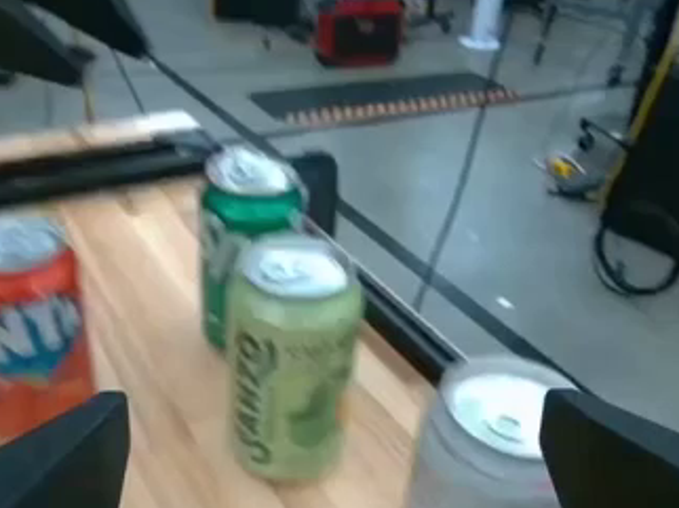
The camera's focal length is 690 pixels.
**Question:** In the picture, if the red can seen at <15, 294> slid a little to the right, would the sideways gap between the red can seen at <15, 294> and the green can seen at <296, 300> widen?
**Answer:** No

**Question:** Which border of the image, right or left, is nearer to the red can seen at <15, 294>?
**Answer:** Left

